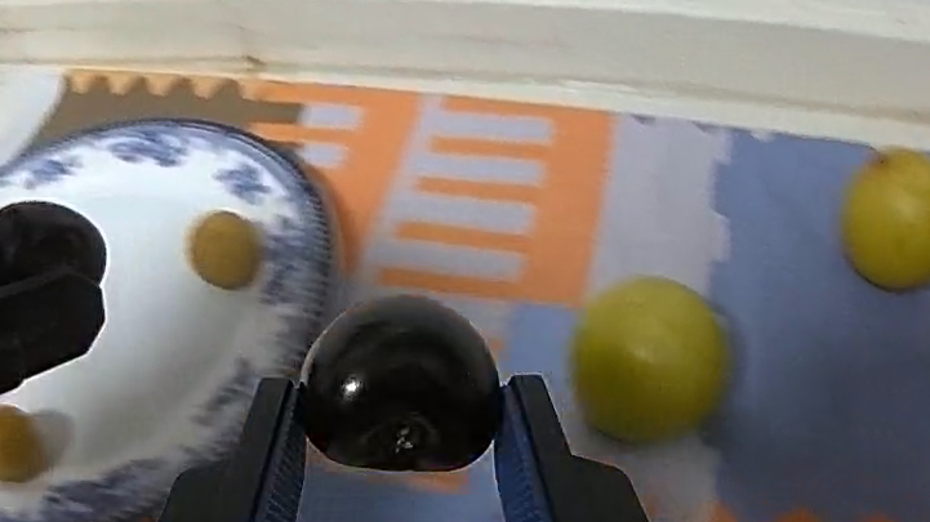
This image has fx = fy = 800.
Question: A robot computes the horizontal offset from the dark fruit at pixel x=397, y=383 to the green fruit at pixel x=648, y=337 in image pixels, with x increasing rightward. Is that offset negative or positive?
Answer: positive

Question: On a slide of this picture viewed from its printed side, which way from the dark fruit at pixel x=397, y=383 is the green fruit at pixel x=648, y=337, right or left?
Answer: right

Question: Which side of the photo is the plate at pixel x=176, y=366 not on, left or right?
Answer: right

